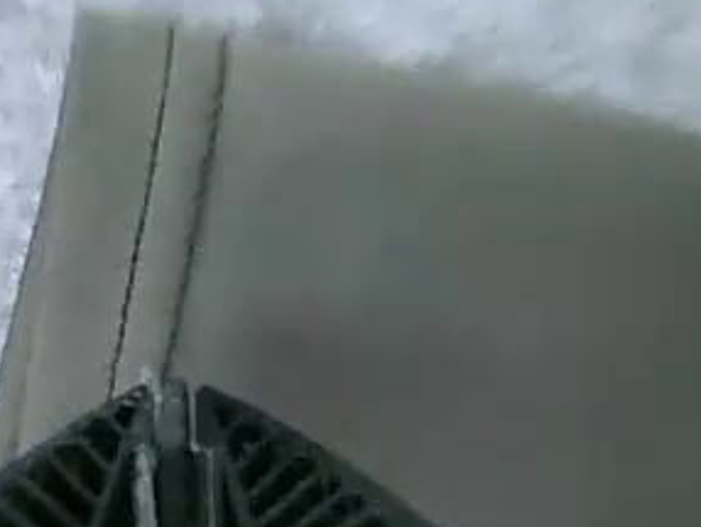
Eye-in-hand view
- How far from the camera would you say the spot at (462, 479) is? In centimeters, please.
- 15.6 cm
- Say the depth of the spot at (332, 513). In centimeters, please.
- 10.4 cm
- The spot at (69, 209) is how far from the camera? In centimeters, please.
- 14.2 cm
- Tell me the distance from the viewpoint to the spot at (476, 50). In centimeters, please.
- 14.7 cm
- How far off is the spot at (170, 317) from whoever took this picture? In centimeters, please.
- 14.7 cm
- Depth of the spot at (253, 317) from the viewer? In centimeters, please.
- 15.0 cm
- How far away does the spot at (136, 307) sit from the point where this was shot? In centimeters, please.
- 14.5 cm
